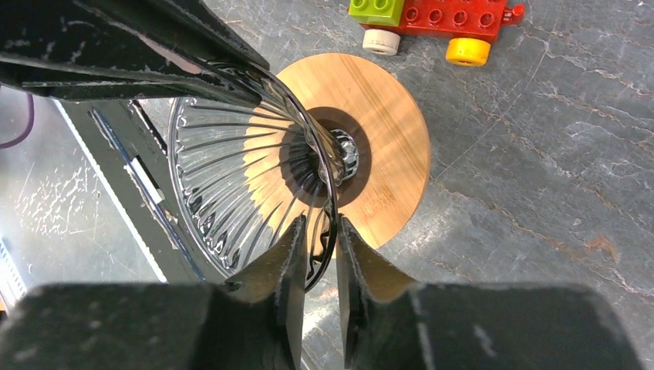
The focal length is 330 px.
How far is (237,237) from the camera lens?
0.19 metres

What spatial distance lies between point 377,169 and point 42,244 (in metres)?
0.64

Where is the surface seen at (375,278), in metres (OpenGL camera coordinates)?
(0.012, -0.022, -0.079)

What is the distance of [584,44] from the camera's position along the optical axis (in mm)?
210

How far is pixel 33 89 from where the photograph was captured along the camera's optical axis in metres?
0.11

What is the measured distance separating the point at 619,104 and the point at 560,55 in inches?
1.83

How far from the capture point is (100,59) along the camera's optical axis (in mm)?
83

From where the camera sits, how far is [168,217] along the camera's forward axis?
40.6 centimetres

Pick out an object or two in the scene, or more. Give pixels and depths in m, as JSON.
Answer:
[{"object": "dripper", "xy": [247, 177], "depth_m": 0.196}]

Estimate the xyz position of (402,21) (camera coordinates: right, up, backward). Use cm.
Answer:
(5.4, 11.5, -23.1)

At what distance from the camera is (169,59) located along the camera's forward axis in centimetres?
10.0

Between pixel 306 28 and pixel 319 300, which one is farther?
pixel 319 300

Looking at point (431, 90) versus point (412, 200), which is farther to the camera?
point (431, 90)

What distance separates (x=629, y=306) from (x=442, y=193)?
13.7 cm

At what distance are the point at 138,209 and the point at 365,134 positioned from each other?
1.198 feet

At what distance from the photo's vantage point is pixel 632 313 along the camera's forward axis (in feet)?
0.71

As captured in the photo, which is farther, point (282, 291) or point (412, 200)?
point (412, 200)

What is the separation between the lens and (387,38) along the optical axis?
0.24 metres
